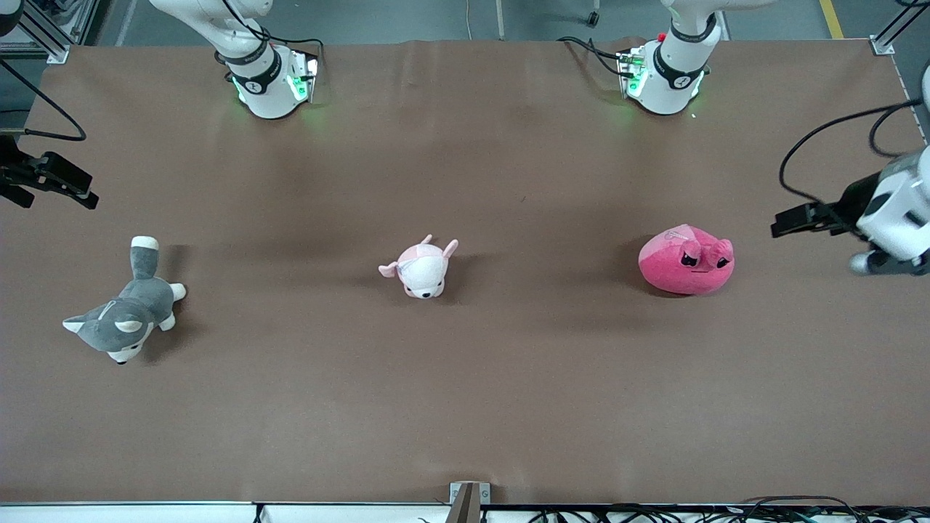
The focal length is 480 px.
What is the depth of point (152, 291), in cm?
104.4
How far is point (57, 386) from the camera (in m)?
1.045
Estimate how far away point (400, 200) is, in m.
1.200
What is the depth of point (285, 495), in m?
0.967
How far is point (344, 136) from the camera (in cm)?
126.7
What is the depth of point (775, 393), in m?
1.024
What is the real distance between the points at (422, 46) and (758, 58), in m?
0.944
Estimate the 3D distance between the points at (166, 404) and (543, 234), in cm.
92.5
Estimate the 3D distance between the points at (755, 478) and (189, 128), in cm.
157.7
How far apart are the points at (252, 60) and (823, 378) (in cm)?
145.8
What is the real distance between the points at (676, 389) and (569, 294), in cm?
30.0
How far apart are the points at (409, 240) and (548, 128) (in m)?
0.478
